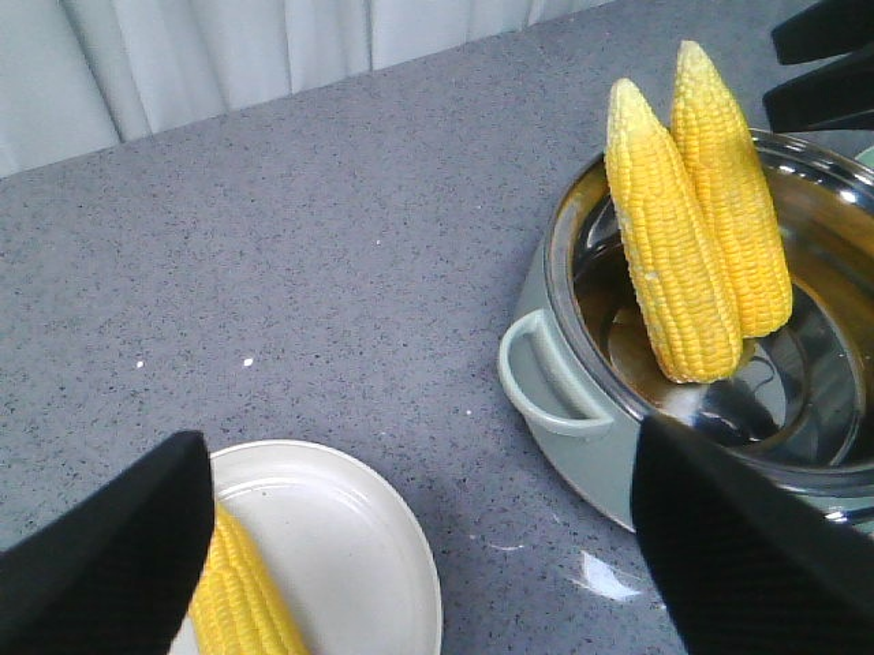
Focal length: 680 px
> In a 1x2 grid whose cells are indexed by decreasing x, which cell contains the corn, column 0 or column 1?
Column 0.
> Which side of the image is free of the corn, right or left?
Left.
